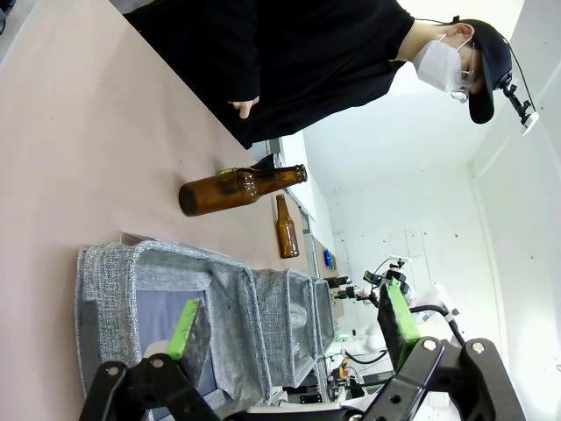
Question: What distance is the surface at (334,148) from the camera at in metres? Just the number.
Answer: 3.16

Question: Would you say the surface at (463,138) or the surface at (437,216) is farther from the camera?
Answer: surface at (437,216)

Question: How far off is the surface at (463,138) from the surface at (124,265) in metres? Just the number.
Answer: 3.54

